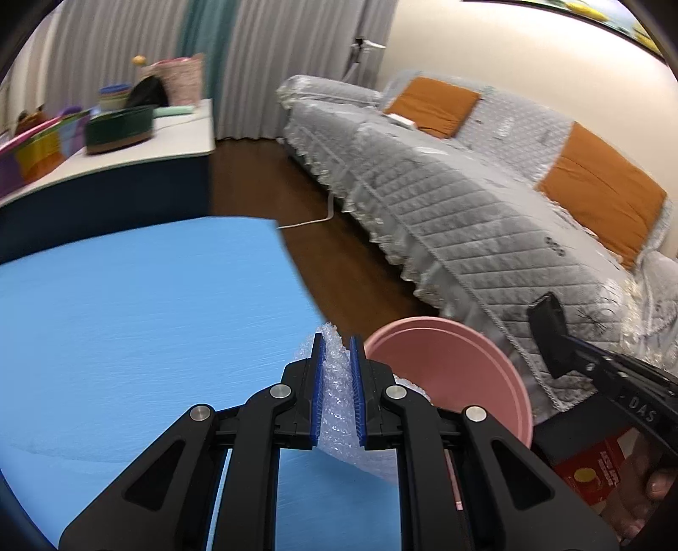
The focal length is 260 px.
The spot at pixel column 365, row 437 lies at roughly 6.1 centimeters from the camera.
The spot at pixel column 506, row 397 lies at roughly 28.2 centimeters from the camera.
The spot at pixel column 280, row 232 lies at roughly 93.1 centimeters from the camera.
